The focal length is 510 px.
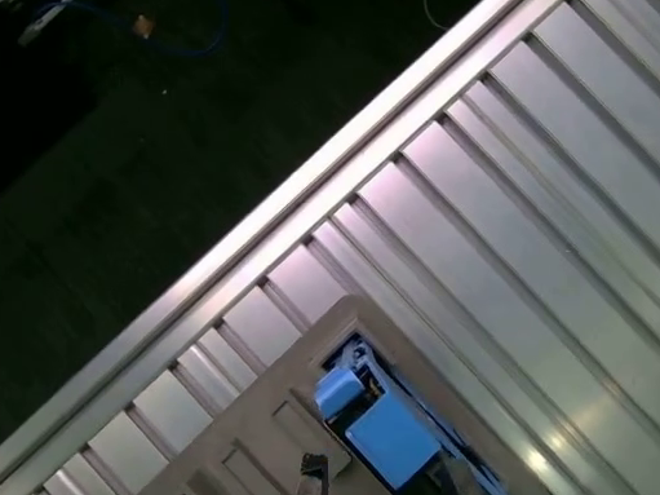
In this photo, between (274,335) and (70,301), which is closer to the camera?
(274,335)

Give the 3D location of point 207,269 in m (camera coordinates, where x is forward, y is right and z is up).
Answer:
(0.335, -0.079, -0.014)

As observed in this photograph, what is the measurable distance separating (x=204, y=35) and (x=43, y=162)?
0.466m

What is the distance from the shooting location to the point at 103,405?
334 millimetres

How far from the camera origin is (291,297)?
332mm

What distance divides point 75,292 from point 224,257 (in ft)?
3.213

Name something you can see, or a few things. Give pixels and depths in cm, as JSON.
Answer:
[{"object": "disk", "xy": [385, 434], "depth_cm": 17.0}]

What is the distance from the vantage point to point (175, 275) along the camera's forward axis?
115.9 centimetres

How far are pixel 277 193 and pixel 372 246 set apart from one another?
7.1 centimetres

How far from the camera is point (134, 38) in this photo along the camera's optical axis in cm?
119.6

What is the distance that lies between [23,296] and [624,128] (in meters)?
1.239

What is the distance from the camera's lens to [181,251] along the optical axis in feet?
3.805

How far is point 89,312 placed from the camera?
3.823ft

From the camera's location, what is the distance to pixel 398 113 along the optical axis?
13.30 inches

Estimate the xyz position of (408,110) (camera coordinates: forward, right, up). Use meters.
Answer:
(0.337, 0.052, 0.090)

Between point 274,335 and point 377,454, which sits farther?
point 274,335

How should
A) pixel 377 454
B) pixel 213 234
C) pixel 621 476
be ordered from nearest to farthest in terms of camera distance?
1. pixel 377 454
2. pixel 621 476
3. pixel 213 234

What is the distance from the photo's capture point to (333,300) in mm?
330
